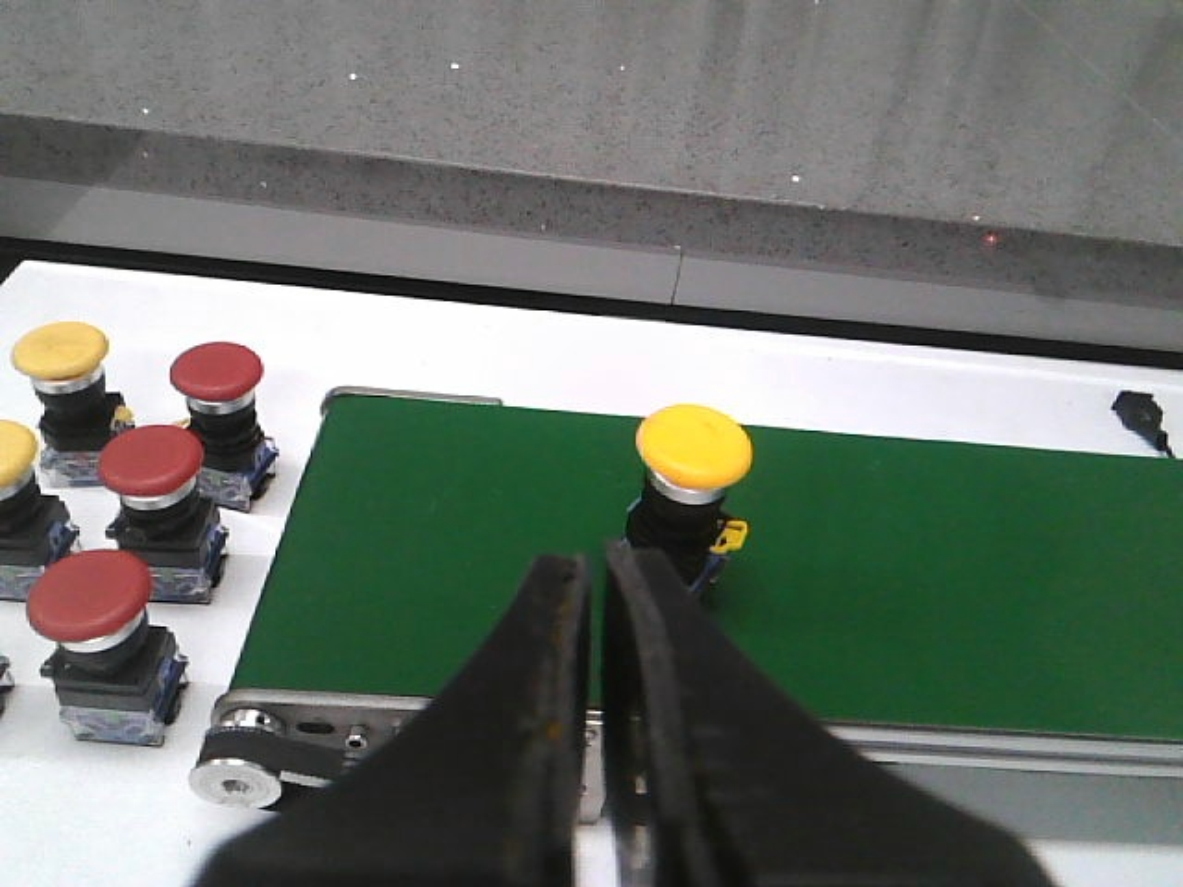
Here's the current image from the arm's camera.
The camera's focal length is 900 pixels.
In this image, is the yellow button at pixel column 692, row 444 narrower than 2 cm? No.
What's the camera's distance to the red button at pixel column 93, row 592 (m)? 0.309 m.
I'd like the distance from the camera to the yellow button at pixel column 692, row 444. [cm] 29.5 cm.
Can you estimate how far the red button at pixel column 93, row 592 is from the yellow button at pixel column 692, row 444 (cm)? 20.8 cm.
